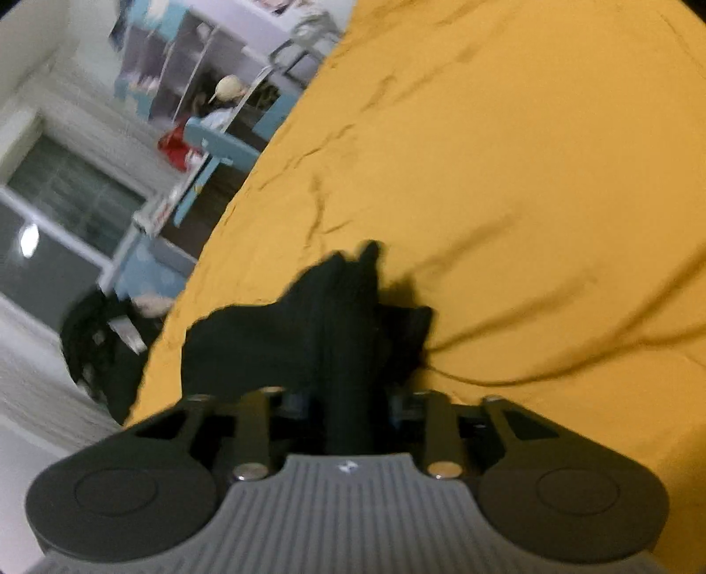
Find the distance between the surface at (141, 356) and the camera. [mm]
approx. 1564 millimeters
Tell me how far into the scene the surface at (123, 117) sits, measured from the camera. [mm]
approx. 1829 millimeters
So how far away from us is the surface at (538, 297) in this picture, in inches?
approx. 4.7 inches
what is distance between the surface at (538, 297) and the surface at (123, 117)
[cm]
approx. 292.0 centimeters
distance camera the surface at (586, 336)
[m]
approx. 0.097 meters
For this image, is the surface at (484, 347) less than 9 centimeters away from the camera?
no
